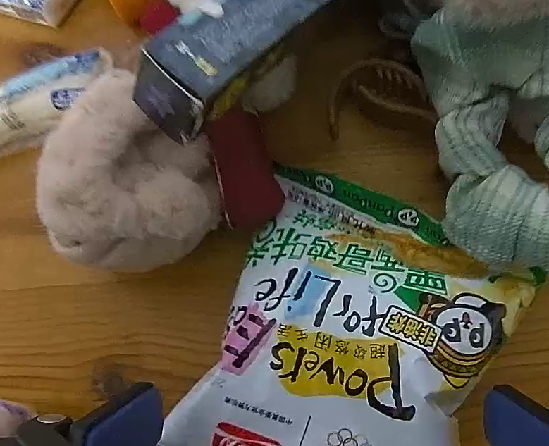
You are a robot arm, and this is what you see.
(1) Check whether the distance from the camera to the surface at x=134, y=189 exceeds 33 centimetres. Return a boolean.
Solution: False
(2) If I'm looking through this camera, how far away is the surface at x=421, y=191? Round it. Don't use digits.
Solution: Twenty centimetres
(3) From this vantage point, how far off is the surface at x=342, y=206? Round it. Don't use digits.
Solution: Nineteen centimetres
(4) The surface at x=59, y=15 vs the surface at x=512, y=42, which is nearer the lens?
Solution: The surface at x=512, y=42
